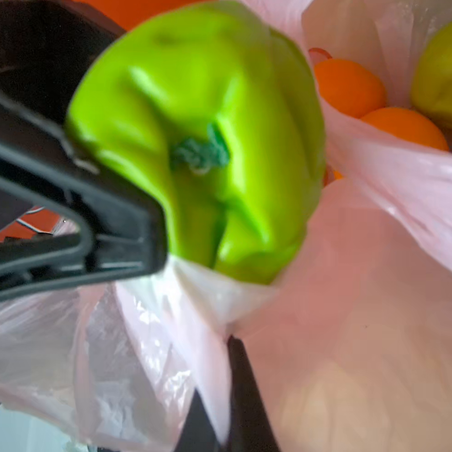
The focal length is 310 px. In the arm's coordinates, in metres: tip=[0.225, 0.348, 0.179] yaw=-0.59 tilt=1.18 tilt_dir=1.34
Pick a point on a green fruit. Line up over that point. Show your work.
Green fruit: pixel (200, 138)
Where the gripper would land: (221, 355)
Gap right in the image: about 0.031 m, ignoring height (the point only appears left of the landing spot because of the viewpoint)
Gap up in the image: about 0.036 m
Image right, in the arm's axes = (cos(yaw), sin(yaw)) = (cos(-0.59), sin(-0.59)) = (0.831, -0.556)
Image up, in the arm's axes = (-sin(yaw), cos(yaw)) = (0.556, 0.831)
Move = gap right * image right + gap up * image up = 0.031 * (0.831, -0.556) + 0.036 * (0.556, 0.831) = (0.046, 0.013) m
New position = tip + move = (0.225, 0.348) + (0.046, 0.013) = (0.271, 0.361) m
Distance to move = sqrt(0.046^2 + 0.013^2) = 0.048 m
Lined up before moving (within 0.02 m)? 0.048 >= 0.02, so no
